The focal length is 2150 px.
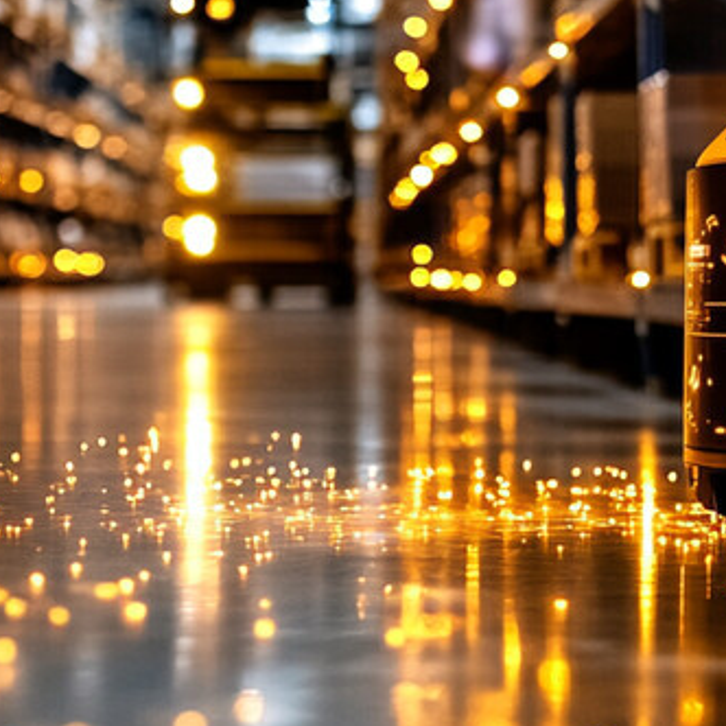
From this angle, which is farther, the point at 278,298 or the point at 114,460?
the point at 278,298

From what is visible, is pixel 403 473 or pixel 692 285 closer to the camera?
pixel 692 285

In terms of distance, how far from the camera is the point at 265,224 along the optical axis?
19.0m

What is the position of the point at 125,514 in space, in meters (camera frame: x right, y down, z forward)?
(-0.35, 0.23, 3.24)

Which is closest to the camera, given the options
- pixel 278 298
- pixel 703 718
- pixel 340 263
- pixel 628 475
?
pixel 703 718

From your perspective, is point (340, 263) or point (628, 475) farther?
point (340, 263)

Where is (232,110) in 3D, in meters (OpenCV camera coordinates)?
(-1.17, -2.28, 19.30)

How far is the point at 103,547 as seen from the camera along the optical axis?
9.41 ft

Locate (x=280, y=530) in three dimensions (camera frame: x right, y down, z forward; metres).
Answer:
(-0.11, 0.23, 3.04)

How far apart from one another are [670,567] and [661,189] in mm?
3497

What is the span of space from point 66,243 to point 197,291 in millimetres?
11577

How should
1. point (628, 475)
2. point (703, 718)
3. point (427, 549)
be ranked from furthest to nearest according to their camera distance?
point (628, 475), point (427, 549), point (703, 718)

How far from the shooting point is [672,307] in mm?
5461

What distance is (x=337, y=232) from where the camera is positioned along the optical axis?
19017mm

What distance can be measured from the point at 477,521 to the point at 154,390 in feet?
11.4

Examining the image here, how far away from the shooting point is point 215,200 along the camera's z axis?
19008 mm

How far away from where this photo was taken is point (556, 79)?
29.6 ft

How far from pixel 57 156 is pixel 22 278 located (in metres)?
2.79

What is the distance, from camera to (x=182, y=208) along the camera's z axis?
62.7 feet

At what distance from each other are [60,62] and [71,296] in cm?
661

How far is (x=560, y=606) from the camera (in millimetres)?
2327

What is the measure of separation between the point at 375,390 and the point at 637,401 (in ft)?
2.98

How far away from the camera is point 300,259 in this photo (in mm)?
18840
